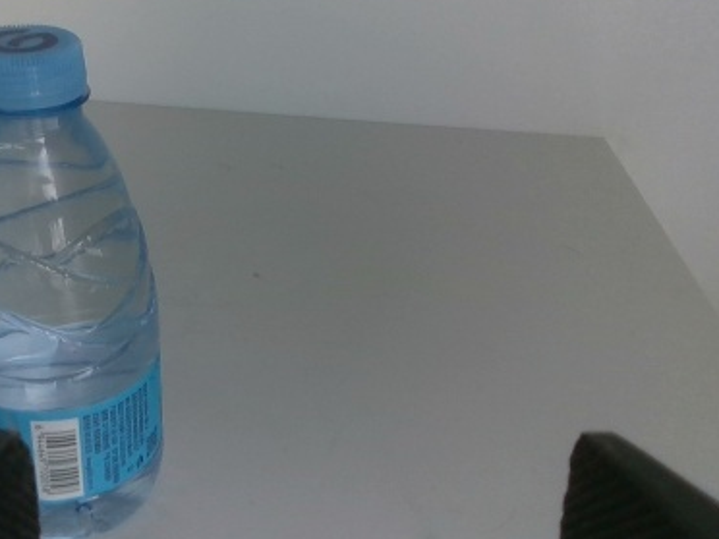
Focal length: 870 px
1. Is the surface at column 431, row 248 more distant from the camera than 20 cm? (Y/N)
Y
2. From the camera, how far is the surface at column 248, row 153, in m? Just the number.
0.588
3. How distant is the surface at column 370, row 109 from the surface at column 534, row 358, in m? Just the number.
0.287
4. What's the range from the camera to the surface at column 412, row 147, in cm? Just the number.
62.9
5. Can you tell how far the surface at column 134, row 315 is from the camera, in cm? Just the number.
25.6
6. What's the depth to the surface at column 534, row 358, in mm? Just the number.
417
